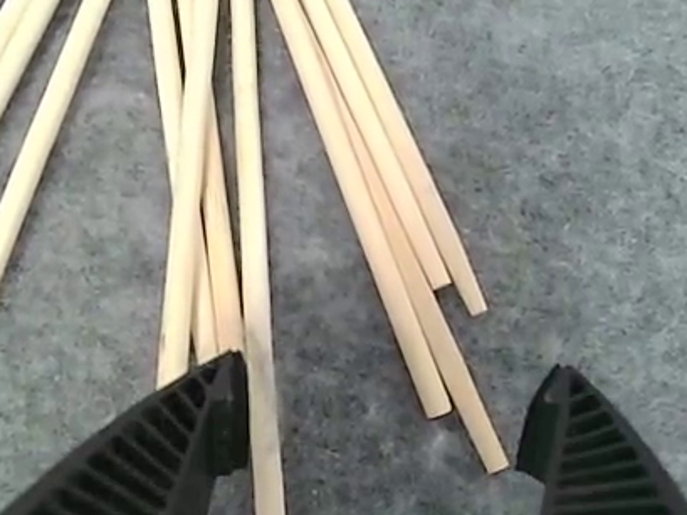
Pick the nearer of the spot at (x=170, y=505) and the spot at (x=54, y=247). Reply in plain English. Answer: The spot at (x=170, y=505) is closest.
What's the depth of the spot at (x=430, y=336) in this frame? Reply in plain English. Answer: Approximately 16.3 cm.
Give me the range from the camera to the spot at (x=230, y=494). Reply in plain English. Answer: Around 15.2 cm.
